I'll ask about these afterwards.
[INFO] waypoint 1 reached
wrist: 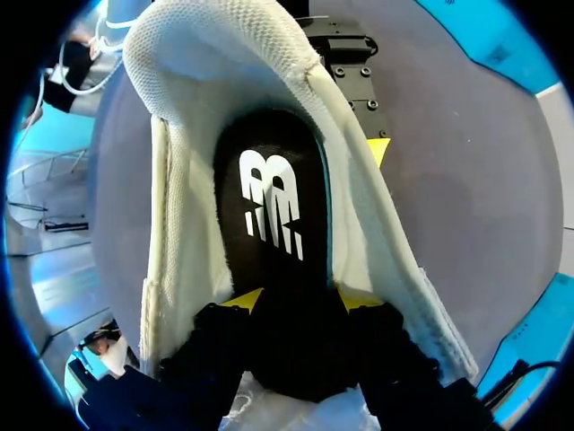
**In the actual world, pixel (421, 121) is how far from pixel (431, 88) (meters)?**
around 0.047 m

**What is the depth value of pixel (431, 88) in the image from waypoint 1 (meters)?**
around 0.108 m

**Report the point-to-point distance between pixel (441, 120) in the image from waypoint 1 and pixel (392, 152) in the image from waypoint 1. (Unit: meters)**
around 0.066 m

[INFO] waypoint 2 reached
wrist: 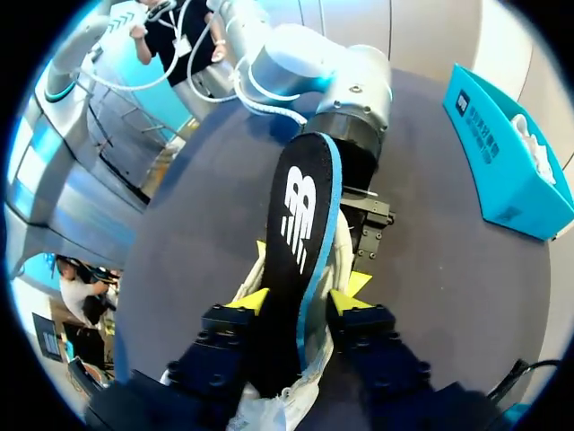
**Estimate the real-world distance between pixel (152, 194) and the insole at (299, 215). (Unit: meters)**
around 2.004 m

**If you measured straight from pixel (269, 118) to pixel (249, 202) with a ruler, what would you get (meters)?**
around 0.210 m

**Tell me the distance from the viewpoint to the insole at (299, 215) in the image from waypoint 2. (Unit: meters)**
around 0.105 m

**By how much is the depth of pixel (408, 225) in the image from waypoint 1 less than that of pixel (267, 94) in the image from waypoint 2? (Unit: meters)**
0.116 m

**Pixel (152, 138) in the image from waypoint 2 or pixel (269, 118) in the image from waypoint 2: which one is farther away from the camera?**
pixel (152, 138) in the image from waypoint 2

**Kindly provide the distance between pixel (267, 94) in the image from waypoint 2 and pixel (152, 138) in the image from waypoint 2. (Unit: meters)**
around 2.230 m

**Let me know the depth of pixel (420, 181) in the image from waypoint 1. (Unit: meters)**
around 0.119 m

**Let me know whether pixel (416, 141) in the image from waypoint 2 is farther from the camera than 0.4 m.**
no

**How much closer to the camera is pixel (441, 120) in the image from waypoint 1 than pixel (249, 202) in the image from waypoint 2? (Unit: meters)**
0.162 m

